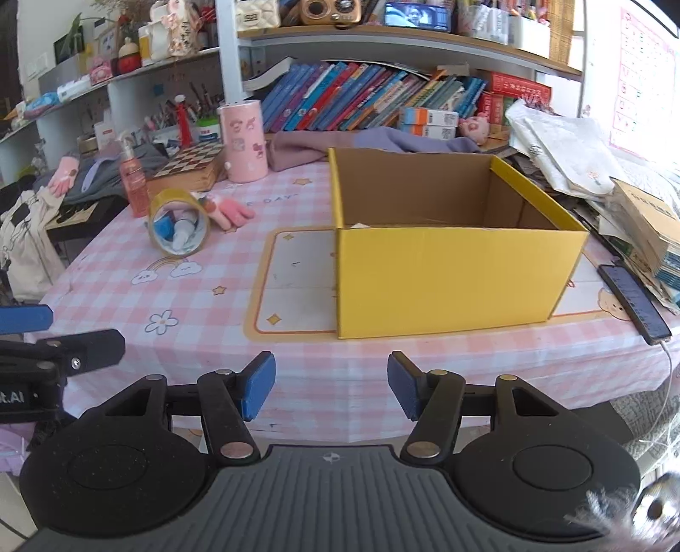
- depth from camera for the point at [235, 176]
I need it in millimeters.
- The depth is 598 mm.
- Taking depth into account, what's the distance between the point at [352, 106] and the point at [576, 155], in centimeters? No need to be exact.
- 56 cm or so.
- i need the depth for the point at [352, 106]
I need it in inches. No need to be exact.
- 29 in or so.
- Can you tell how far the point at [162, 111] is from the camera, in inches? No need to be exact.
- Approximately 33 in.
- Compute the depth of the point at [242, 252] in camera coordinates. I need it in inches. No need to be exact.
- It's about 16 in away.
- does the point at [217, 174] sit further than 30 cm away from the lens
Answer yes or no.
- Yes
